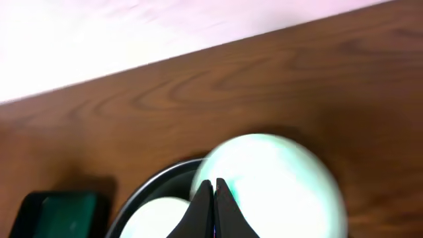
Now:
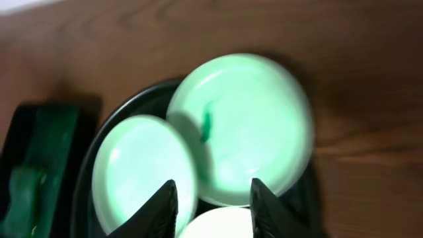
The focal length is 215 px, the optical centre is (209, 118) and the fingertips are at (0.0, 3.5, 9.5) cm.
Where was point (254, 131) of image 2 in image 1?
[284, 205]
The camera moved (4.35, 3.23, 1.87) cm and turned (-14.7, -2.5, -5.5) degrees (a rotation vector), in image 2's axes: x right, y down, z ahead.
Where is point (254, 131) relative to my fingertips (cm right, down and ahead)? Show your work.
Match in image 1: (284, 205)
Lens distortion: small
Without the rotation = (284, 205) rotated by (14.7, 2.5, 5.5) degrees = (283, 153)
Disparity in x = 283 − 254 = 29 px
Pixels from centre = 283 − 209 = 74 px
Depth = (focal length × move right − pixels from centre × move ahead) / disparity = (215 × 4.35 − 74 × 1.87) / 29 = (935.25 − 138.38) / 29 = 796.87 / 29 = 27.5 cm
Right of the camera = (x − centre x) × depth / focal length = (254 − 209) × 27.5 / 215 = 5.8 cm
Down from the camera = (y − centre y) × depth / focal length = (131 − 118) × 27.5 / 215 = 1.7 cm
From the fingertips = (right, down, depth) − fingertips = (5.8, 1.7, 27.5) − (0.0, 3.5, 9.5) = (5.8, -1.8, 18.0) cm
Between the fingers? no
